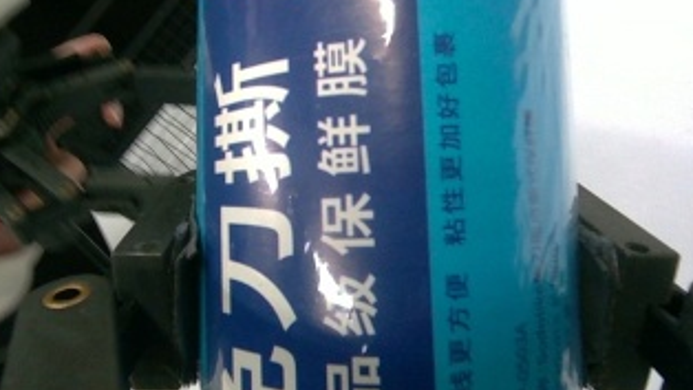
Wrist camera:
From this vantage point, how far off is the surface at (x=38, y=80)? 9.6 in
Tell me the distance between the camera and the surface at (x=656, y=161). 7.8 in
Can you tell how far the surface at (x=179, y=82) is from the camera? 10.8 in
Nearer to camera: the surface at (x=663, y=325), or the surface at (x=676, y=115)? the surface at (x=663, y=325)
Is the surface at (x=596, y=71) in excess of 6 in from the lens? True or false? true
